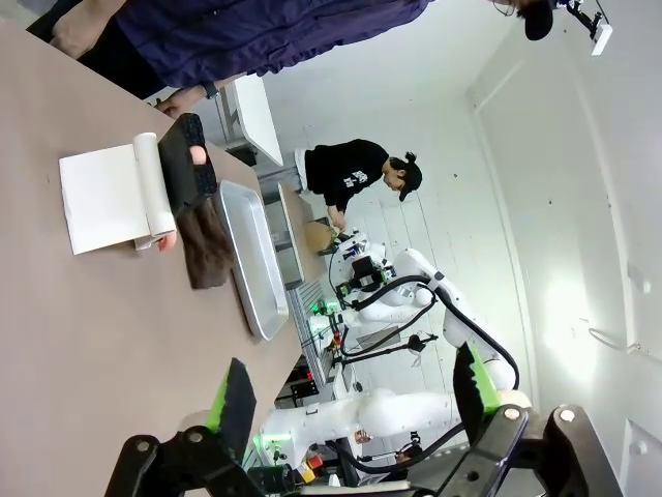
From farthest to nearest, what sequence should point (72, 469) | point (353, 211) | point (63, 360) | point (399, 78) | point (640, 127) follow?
point (353, 211)
point (399, 78)
point (640, 127)
point (63, 360)
point (72, 469)

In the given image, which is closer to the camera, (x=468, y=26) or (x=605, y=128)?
(x=605, y=128)

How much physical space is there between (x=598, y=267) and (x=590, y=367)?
35.97 inches

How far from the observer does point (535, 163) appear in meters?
2.676

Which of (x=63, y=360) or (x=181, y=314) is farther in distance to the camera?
(x=181, y=314)

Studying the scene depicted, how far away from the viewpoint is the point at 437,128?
147.46 inches

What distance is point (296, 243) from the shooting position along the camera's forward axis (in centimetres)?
223.9

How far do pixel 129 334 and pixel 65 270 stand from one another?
0.111 metres

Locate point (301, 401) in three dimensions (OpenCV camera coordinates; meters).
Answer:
(-0.232, 0.838, 2.248)

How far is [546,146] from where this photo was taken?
7.924 ft

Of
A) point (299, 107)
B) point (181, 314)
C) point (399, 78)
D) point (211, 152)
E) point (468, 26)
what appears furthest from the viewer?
point (299, 107)

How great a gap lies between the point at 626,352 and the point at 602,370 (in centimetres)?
41.2

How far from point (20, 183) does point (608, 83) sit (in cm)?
238.0

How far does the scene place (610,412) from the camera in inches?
88.76

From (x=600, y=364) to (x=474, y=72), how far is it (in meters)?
2.787

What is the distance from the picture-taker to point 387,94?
3491 mm

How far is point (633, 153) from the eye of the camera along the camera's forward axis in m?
1.526

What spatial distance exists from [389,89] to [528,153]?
4.908ft

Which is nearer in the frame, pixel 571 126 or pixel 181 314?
pixel 181 314

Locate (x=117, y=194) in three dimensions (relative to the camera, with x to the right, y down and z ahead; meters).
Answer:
(-0.226, -0.076, 0.333)

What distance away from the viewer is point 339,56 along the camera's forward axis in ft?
9.172

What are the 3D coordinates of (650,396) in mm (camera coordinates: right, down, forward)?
(2059, 843, 1745)

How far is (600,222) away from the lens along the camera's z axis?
79.90 inches
